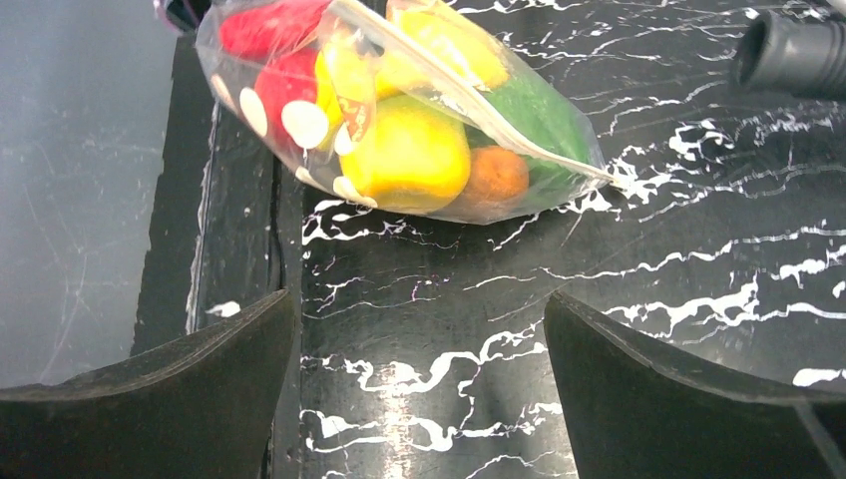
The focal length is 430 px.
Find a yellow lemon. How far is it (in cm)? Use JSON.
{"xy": [409, 155], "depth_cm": 22.0}
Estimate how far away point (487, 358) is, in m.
0.306
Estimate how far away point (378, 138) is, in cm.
21.7
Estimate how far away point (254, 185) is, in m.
0.400
